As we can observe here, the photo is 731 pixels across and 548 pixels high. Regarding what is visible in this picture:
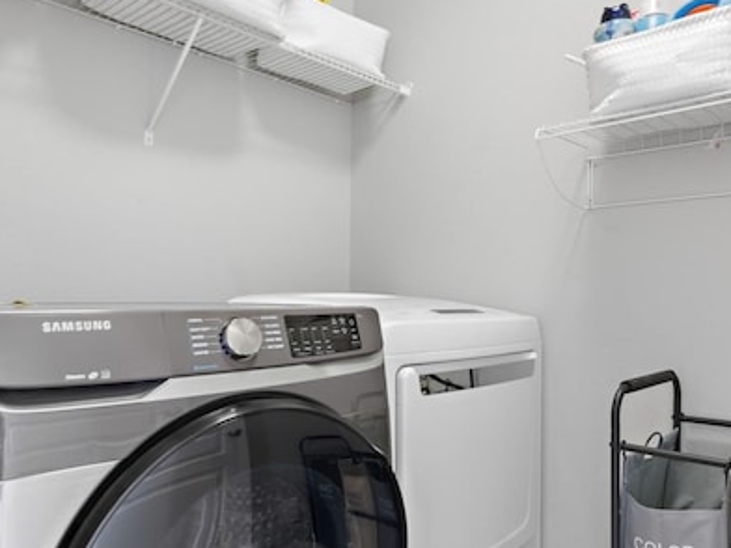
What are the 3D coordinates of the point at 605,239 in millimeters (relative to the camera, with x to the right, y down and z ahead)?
(653, -94, 1610)

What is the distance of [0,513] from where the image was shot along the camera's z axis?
76 centimetres

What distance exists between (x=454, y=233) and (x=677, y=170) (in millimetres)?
711

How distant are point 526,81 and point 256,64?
2.72 ft

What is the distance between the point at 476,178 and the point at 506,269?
0.31m

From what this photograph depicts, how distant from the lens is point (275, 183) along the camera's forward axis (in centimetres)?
207

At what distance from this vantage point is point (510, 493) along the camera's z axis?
4.95 feet

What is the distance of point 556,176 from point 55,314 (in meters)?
1.33

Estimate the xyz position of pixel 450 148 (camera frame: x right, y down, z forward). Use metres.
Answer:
(0.28, -0.41, 2.00)

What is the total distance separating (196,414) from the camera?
906 mm

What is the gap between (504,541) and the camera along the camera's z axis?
4.84 feet

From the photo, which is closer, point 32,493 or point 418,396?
point 32,493

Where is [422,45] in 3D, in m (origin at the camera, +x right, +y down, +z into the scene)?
(0.20, -0.77, 2.10)

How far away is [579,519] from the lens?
1.62 metres

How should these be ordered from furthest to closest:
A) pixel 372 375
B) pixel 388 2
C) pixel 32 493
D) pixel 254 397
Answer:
1. pixel 388 2
2. pixel 372 375
3. pixel 254 397
4. pixel 32 493

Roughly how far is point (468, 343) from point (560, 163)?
2.15 ft

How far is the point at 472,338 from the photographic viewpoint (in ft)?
4.61

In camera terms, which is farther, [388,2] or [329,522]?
[388,2]

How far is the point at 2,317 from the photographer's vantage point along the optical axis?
0.79 meters

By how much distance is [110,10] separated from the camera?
64.8 inches

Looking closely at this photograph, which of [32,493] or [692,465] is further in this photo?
[692,465]

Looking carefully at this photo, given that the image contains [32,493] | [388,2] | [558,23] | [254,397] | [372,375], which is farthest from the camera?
[388,2]

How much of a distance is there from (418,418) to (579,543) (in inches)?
29.6
